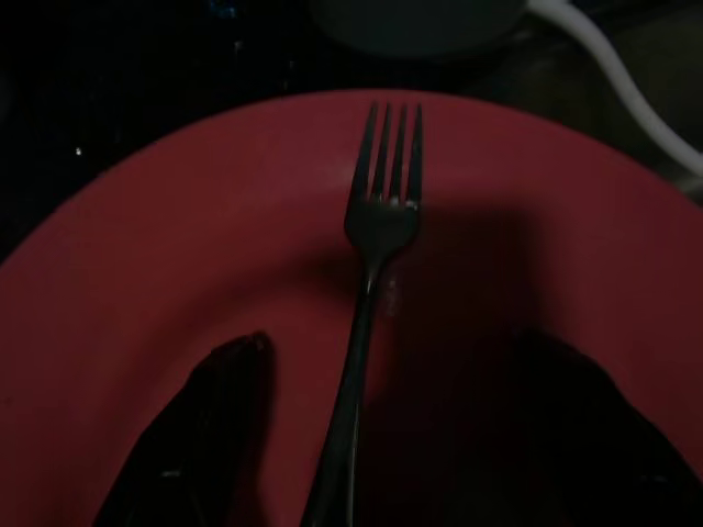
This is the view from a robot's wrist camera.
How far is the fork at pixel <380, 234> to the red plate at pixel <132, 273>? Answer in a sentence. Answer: In the real scene, the fork at pixel <380, 234> and the red plate at pixel <132, 273> are separated by 7 centimetres, point to point.
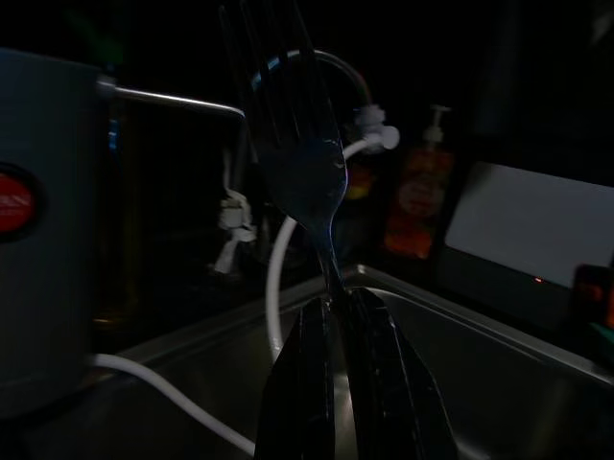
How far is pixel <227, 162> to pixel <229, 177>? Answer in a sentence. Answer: In the real scene, pixel <227, 162> and pixel <229, 177> are separated by 2 centimetres, point to point.
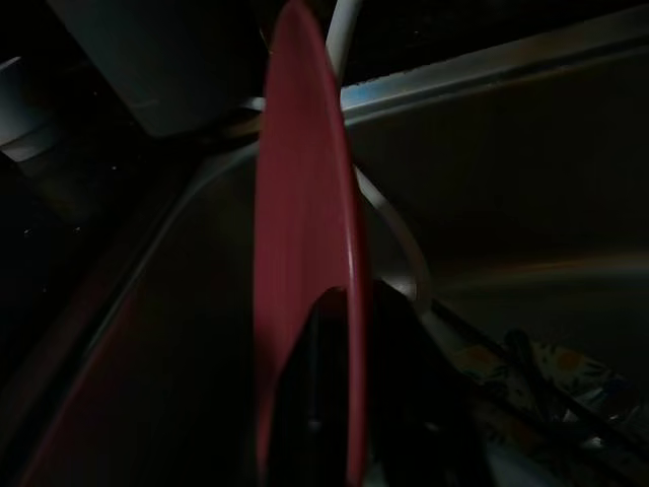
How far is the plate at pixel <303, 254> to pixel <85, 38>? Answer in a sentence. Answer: In the real scene, the plate at pixel <303, 254> and pixel <85, 38> are separated by 25 centimetres, point to point.
